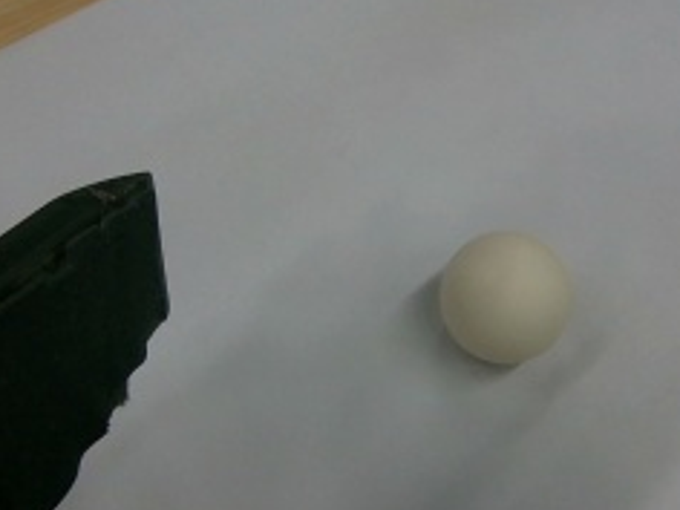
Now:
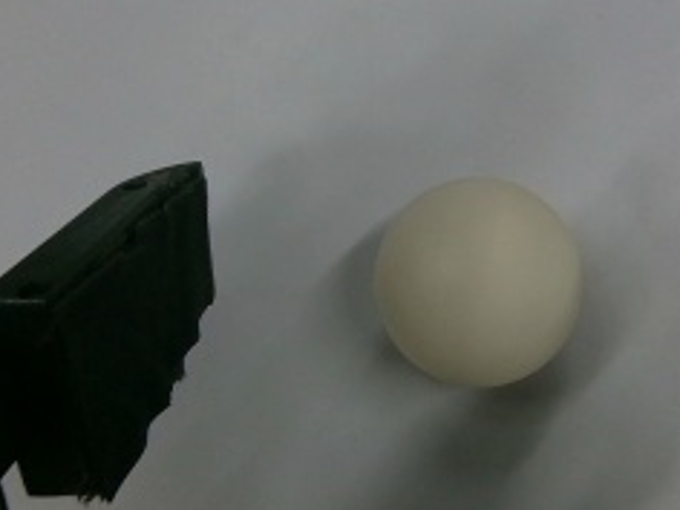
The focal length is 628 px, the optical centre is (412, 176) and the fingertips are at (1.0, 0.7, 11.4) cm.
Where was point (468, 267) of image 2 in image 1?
[499, 272]
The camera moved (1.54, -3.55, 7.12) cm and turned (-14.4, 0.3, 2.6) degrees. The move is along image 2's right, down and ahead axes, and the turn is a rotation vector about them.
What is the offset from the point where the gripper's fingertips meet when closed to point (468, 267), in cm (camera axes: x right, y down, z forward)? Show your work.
Match in image 1: (499, 272)
Lens distortion: small
With the camera's turn undone = (499, 272) rotated by (14.4, -0.3, -2.6) degrees = (496, 109)
Shift in y = 109 - 267 = -158 px
Pixels from centre = 109 - 176 = -67 px
Depth = (focal length * move down - pixels from centre * move ahead) / shift = (628 * (-3.55) - (-67) * 7.12) / (-158) = (-2229.4 - (-477.04)) / (-158) = -1752.36 / (-158) = 11.1 cm
Right of the camera = (x - centre x) * depth / focal length = (468 - 412) * 11.1 / 628 = 1.0 cm
Down from the camera = (y - centre y) * depth / focal length = (267 - 176) * 11.1 / 628 = 1.6 cm
From the fingertips = (right, down, depth) - fingertips = (1.0, 1.6, 11.1) - (1.0, 0.7, 11.4) = (0.0, 0.9, -0.3) cm
Between the fingers? yes
